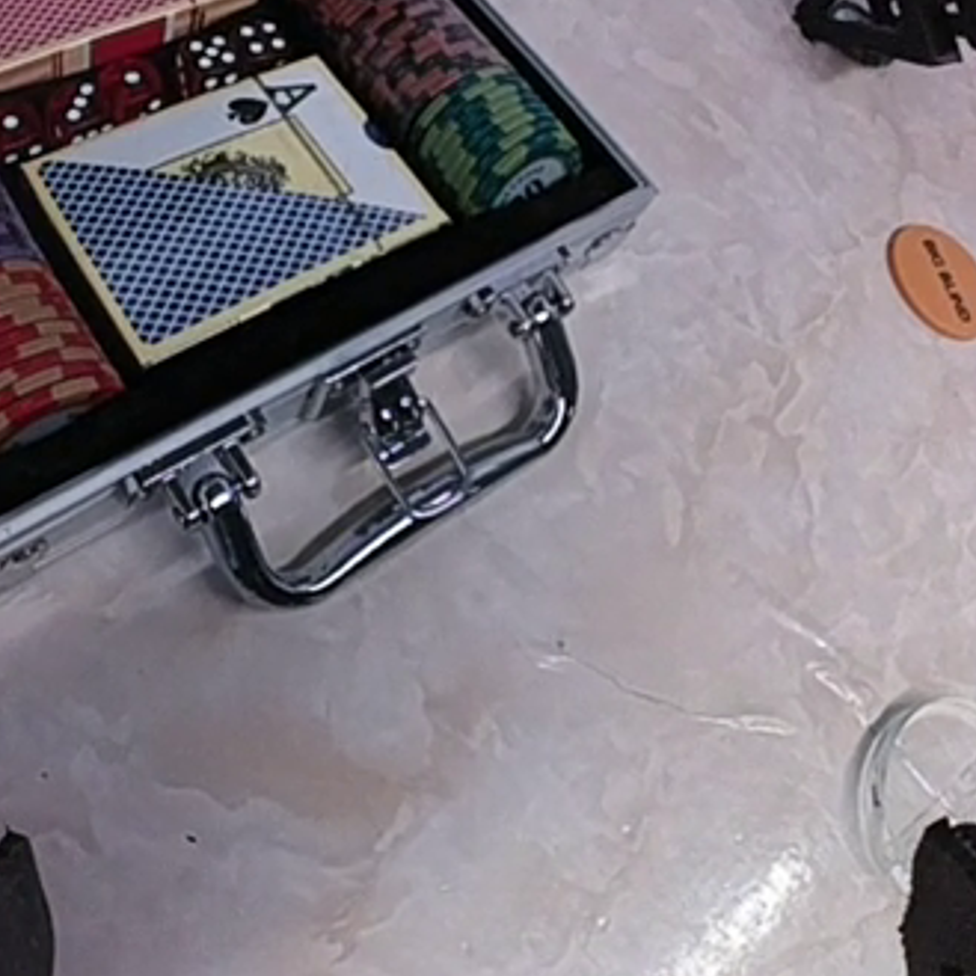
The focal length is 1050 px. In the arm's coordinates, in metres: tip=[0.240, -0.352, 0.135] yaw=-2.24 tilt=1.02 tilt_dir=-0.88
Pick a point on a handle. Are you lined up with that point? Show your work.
Handle: pixel (419, 496)
Going straight down, the gripper lands at: (284, 923)
Gap right in the image ≈ 0.026 m
Gap up in the image ≈ 0.097 m
Image right, in the arm's axes = (cos(yaw), sin(yaw)) = (cos(-2.24), sin(-2.24)) = (-0.620, -0.784)
Image up, in the arm's axes = (-sin(yaw), cos(yaw)) = (0.784, -0.620)
Move = gap right × image right + gap up × image up = 0.026 × (-0.620, -0.784) + 0.097 × (0.784, -0.620) = (0.060, -0.081) m
New position = tip + move = (0.240, -0.352) + (0.060, -0.081) = (0.300, -0.433) m
Distance to move = √(0.060² + (-0.081)²) = 0.101 m
Lined up (within 0.02 m)? 0.101 ≥ 0.02, so no
